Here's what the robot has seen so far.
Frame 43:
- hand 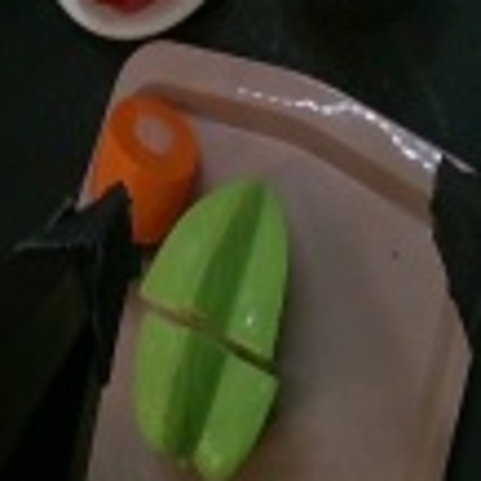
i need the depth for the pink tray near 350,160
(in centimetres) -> About 25.8 centimetres from the camera.
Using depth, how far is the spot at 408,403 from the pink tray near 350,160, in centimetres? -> I get 6.8 centimetres.
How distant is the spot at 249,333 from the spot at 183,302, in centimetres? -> About 2.4 centimetres apart.
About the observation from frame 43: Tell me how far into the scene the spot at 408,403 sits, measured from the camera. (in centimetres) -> About 24.8 centimetres from the camera.
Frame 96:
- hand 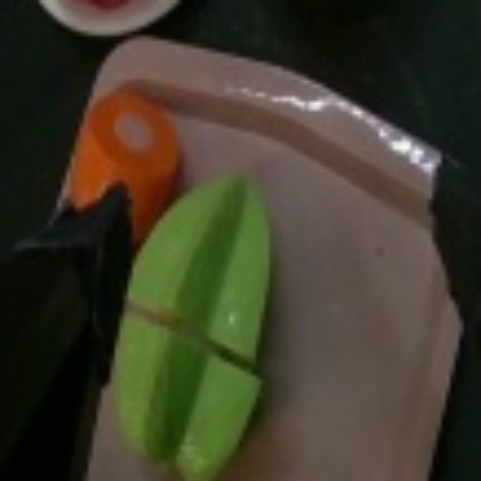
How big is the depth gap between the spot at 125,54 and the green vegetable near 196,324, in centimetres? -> The spot at 125,54 is 4.5 centimetres farther back.
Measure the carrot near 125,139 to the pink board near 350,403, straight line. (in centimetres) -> Around 10.8 centimetres.
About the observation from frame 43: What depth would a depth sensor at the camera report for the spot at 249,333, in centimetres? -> Close to 23.7 centimetres.
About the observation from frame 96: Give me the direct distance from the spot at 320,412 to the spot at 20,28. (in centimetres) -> Around 18.1 centimetres.
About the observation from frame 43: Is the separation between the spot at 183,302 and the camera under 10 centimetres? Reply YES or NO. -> NO
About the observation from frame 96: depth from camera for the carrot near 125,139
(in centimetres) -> Around 25.5 centimetres.
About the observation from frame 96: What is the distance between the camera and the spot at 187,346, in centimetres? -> Close to 23.0 centimetres.
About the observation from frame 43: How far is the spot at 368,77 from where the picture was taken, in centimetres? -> Close to 26.7 centimetres.
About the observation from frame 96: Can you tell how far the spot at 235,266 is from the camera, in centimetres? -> It's roughly 23.8 centimetres from the lens.
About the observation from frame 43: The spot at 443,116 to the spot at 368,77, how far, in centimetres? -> Approximately 3.1 centimetres.
